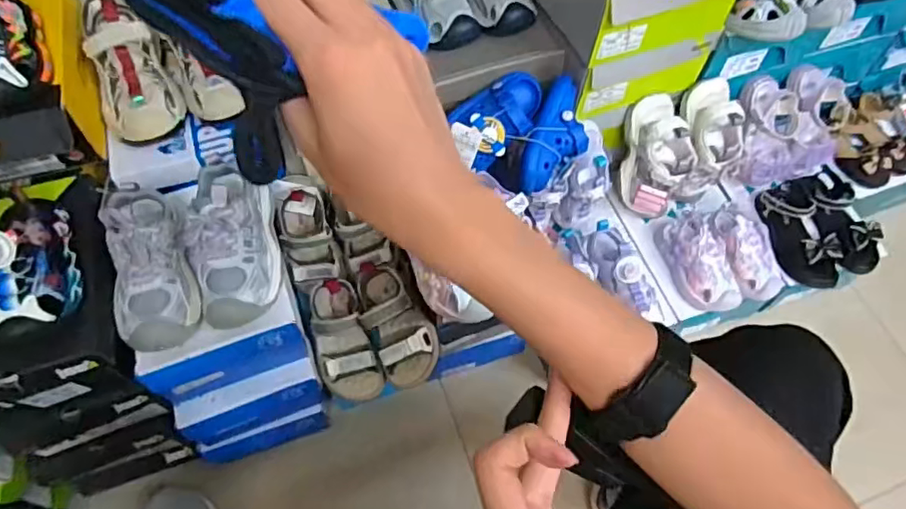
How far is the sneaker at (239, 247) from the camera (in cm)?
67.7
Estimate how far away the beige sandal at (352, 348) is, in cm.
79.7
